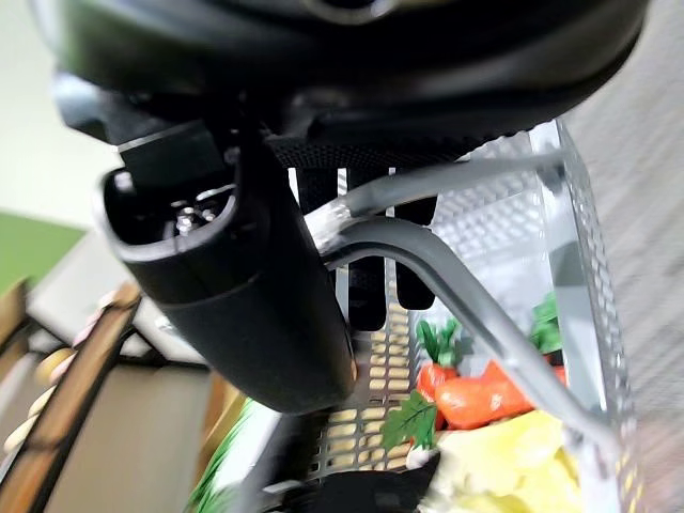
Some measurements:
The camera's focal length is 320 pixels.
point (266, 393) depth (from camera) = 3.1 in
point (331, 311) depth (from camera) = 3.1 in
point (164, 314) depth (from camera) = 2.5 in
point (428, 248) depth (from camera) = 3.8 in
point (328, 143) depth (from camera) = 2.4 in
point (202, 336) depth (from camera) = 2.5 in
